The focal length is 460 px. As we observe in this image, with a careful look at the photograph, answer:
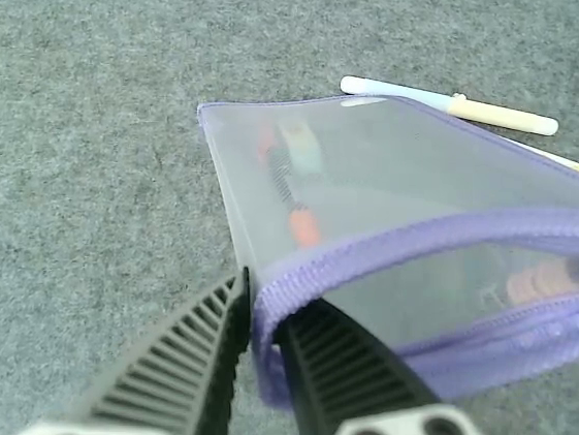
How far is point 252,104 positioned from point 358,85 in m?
0.071

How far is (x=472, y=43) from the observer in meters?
0.325

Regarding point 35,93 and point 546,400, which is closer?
point 546,400

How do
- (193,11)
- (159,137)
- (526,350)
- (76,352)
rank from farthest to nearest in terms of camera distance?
1. (193,11)
2. (159,137)
3. (76,352)
4. (526,350)

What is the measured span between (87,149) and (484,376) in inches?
9.87

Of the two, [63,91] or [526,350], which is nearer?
[526,350]

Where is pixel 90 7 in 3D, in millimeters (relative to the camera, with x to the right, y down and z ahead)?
(-136, -143, 317)

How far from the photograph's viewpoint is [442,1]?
0.334m

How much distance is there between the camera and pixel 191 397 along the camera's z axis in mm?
85

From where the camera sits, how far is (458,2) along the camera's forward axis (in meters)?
0.334

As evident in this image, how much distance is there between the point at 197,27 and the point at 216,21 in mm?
14

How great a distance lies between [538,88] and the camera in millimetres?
318

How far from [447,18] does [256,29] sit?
13.6 cm

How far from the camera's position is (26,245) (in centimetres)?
27.0

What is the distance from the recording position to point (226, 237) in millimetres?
278

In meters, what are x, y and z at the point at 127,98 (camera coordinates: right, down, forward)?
(-0.104, -0.076, 0.299)

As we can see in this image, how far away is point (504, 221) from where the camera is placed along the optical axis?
0.344 ft
